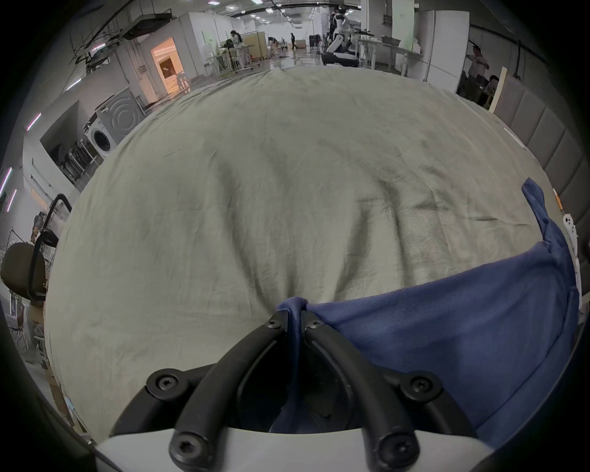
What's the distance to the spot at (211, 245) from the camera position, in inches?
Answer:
4.5in
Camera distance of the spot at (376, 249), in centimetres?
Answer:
10.2cm
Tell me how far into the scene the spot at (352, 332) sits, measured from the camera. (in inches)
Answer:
3.7in
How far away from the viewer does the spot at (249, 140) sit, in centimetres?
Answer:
17.4cm
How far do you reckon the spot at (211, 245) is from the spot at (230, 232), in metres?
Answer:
0.017m
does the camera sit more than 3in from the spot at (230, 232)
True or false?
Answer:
true
